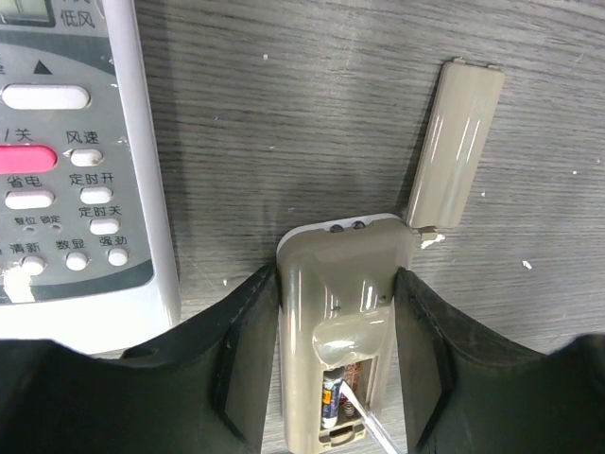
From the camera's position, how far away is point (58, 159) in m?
0.095

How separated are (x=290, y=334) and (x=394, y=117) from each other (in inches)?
3.20

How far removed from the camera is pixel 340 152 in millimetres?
130

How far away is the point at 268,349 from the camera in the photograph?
12.8cm

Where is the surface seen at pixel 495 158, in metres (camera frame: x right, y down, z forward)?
(0.072, -0.026, 0.146)

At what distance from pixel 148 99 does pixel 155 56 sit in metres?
0.012

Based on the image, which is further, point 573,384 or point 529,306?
point 529,306

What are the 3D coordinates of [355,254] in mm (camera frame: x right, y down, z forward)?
(18, 9, 131)

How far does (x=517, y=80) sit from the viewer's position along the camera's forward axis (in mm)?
129

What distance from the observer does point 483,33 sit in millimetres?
117

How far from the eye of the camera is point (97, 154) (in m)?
0.095

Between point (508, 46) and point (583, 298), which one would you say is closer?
point (508, 46)

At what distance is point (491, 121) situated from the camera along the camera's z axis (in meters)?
0.136

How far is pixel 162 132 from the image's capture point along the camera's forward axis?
0.113 m

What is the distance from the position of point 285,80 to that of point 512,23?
0.235 feet

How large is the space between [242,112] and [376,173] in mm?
49

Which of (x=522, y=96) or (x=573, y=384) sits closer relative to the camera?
(x=573, y=384)
